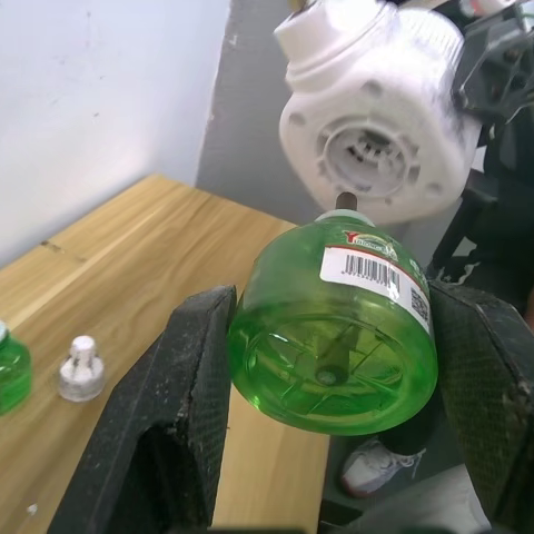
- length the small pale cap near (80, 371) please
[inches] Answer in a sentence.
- Measured along its longest side, the small pale cap near (80, 371) is about 1.7 inches.
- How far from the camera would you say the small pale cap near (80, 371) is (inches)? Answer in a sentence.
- From the viewpoint of this photo, the small pale cap near (80, 371) is 10.6 inches away.
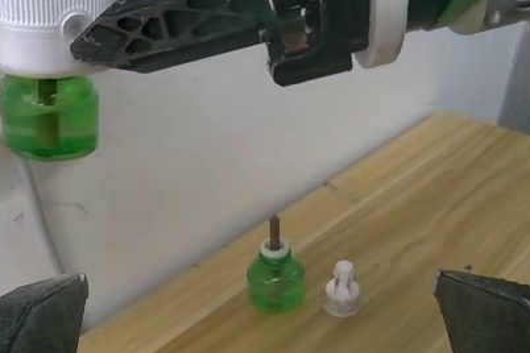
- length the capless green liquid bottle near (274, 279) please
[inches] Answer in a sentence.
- Measured along its longest side, the capless green liquid bottle near (274, 279) is about 2.8 inches.
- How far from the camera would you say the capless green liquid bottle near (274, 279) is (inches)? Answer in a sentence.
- From the viewpoint of this photo, the capless green liquid bottle near (274, 279) is 15.1 inches away.
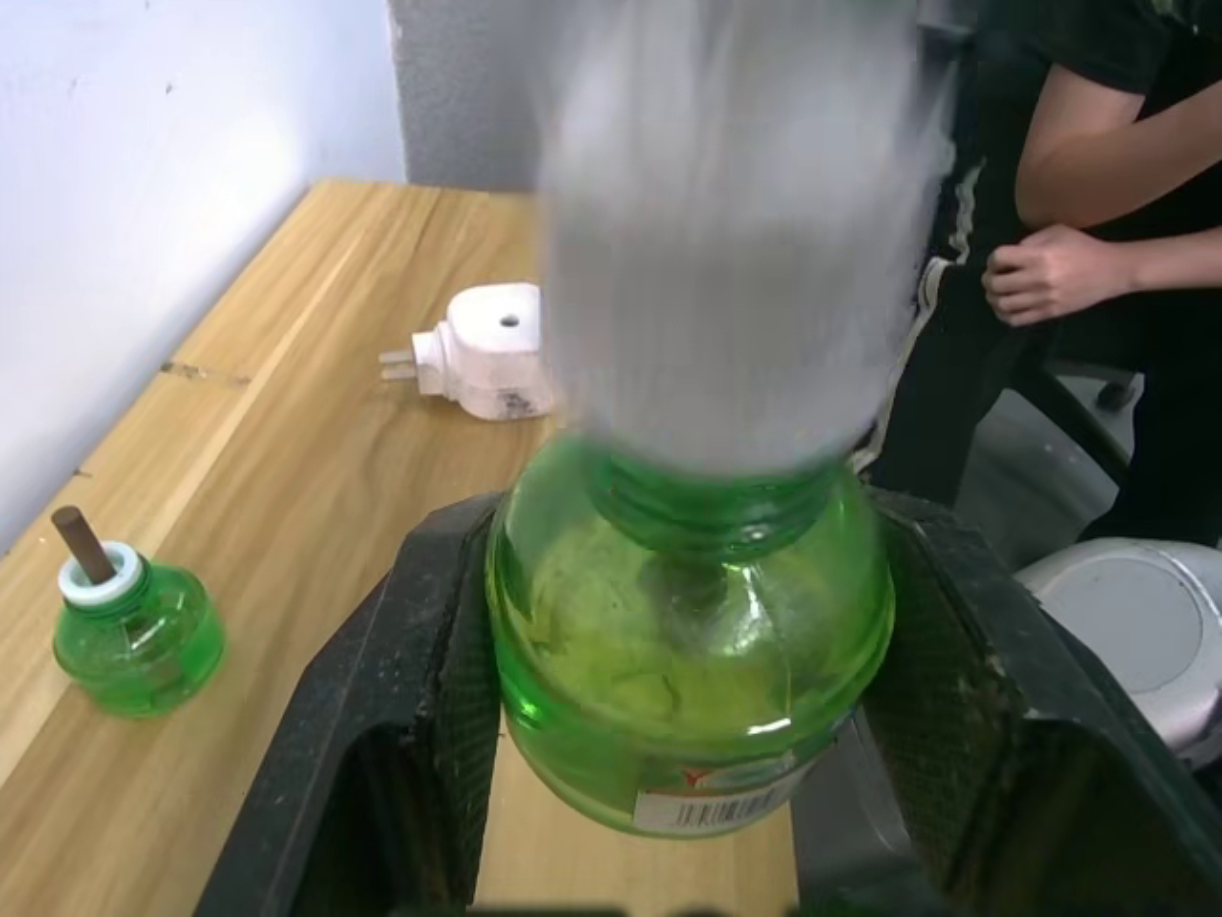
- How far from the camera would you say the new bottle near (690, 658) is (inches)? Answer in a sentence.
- From the viewpoint of this photo, the new bottle near (690, 658) is 2.7 inches away.
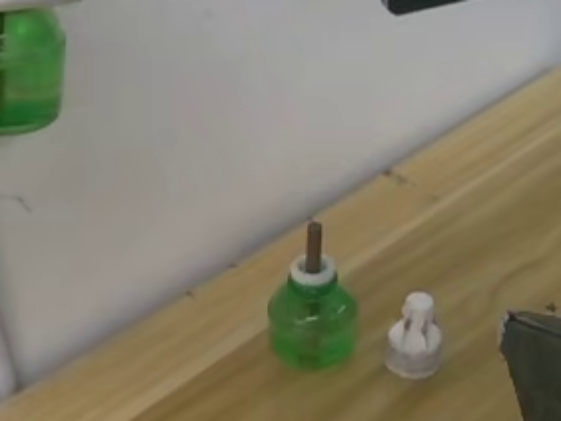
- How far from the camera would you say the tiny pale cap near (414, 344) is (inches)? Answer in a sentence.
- From the viewpoint of this photo, the tiny pale cap near (414, 344) is 14.4 inches away.
